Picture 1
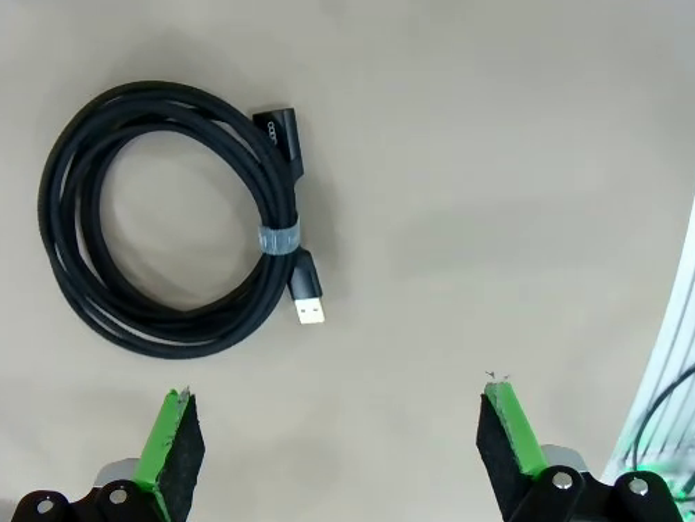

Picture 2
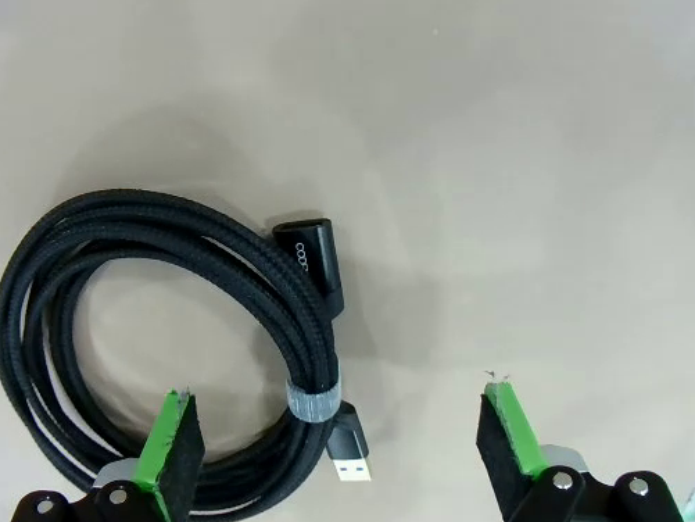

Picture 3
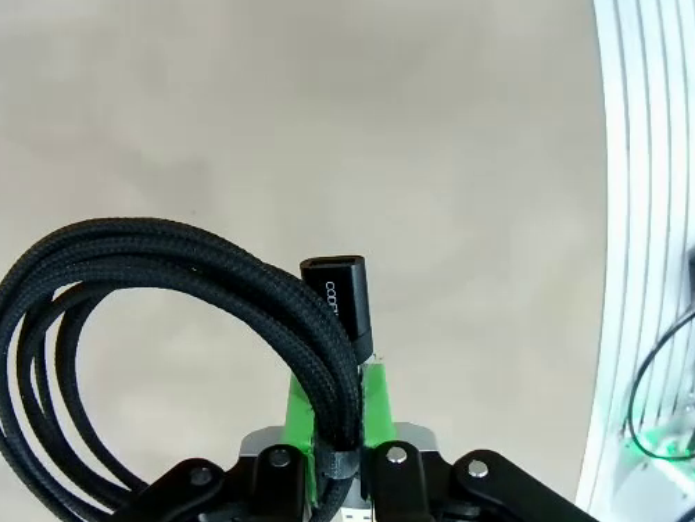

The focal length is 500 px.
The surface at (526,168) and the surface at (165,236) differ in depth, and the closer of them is the surface at (165,236).
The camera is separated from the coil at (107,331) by 10 in.
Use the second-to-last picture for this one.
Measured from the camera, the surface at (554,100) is 6 in away.
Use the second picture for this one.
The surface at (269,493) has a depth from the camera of 6 in.
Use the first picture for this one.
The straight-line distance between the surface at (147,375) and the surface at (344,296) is 5 in.
